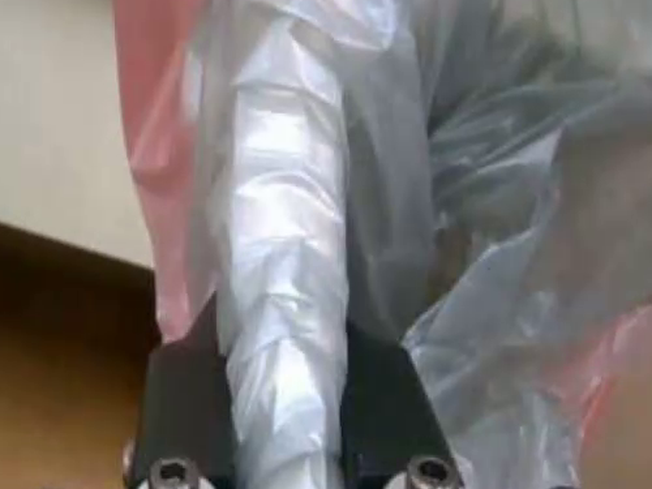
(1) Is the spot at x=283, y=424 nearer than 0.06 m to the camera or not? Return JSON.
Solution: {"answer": false}
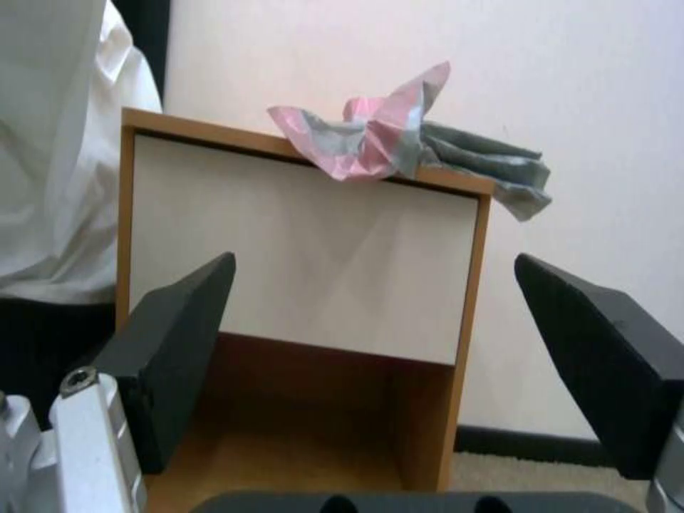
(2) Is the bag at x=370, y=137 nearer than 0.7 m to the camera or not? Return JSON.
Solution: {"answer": true}
